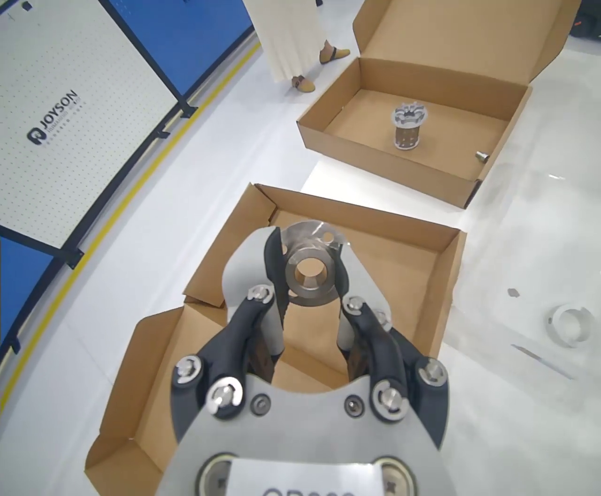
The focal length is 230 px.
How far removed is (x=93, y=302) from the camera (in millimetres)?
1244

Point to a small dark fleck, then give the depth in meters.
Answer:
[513,292], 0.266 meters

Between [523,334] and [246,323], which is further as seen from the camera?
[523,334]

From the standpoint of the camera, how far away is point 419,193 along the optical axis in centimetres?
35.2

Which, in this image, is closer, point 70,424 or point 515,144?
point 515,144

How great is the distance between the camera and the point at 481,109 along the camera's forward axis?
1.190 feet

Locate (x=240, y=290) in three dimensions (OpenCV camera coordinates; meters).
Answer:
(-0.026, 0.019, 0.103)

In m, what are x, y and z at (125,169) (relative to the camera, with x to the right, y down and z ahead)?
(-1.170, -0.540, 1.472)

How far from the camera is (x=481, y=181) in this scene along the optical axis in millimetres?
262

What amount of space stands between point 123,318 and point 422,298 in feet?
4.627

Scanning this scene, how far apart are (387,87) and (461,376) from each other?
20.32 inches

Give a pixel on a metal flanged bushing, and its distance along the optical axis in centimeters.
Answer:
(309, 282), 14.0 centimeters

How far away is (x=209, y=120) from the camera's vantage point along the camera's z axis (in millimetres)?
1518

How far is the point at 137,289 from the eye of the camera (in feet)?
3.885

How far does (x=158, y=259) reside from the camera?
3.974 ft

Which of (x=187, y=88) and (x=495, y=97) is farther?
(x=187, y=88)

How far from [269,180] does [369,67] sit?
80.3 centimetres

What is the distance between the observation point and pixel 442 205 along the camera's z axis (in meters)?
0.334

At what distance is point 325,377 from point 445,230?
223 mm
